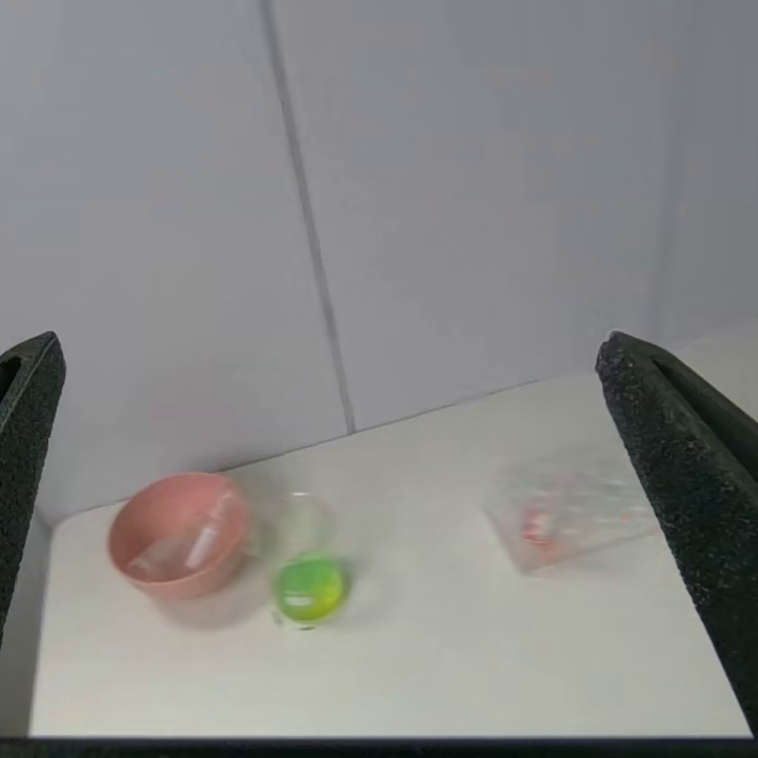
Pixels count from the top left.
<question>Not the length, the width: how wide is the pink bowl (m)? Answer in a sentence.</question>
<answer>It measures about 0.144 m.</answer>
